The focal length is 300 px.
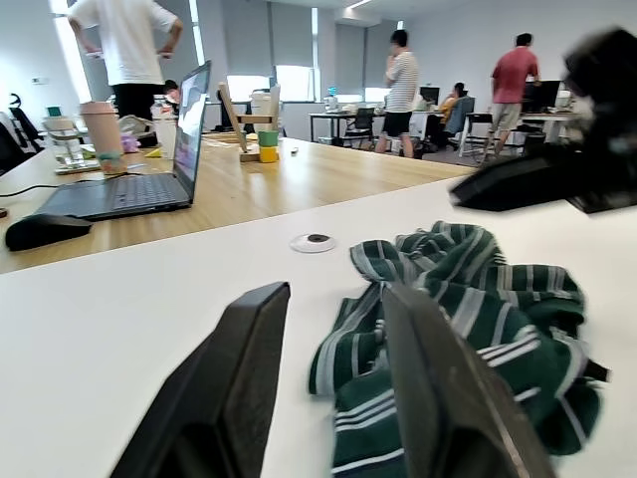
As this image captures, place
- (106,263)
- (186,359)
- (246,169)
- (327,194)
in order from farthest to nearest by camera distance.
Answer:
(246,169) → (327,194) → (106,263) → (186,359)

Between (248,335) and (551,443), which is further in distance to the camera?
(551,443)

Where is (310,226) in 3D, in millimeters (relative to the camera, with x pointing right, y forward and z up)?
(-20, 414, 46)

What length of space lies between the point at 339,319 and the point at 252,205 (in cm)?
35.2

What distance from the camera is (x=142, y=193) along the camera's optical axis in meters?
0.549

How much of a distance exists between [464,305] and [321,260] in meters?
0.168

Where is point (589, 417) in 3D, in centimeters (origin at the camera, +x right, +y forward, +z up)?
(12.6, 14.2, -7.5)

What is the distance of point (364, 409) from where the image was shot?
15.2cm

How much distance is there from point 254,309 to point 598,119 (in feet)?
0.710

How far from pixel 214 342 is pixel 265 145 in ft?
3.034

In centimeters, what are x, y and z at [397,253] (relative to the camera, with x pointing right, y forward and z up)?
(6.4, 26.4, 0.5)

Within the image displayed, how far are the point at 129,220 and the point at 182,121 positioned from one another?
29.1cm

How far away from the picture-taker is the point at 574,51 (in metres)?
0.168

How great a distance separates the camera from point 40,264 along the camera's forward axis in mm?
340

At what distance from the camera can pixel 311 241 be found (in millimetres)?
369

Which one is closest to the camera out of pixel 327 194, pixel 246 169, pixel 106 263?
pixel 106 263

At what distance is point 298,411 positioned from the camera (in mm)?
169

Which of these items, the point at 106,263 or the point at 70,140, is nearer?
the point at 106,263

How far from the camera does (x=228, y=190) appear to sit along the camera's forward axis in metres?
0.618

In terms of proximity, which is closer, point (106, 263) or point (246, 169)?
point (106, 263)

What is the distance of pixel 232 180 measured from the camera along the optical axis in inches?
27.47

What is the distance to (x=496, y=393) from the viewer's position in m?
0.058

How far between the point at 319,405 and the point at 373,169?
0.700m
